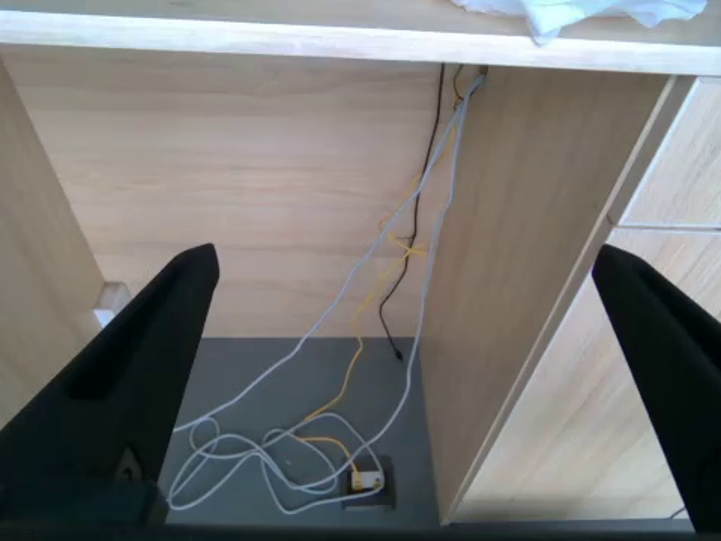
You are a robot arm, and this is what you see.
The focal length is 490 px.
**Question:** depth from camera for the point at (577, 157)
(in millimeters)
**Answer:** about 439 mm

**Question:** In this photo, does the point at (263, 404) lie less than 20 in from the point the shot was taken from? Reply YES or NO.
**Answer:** NO

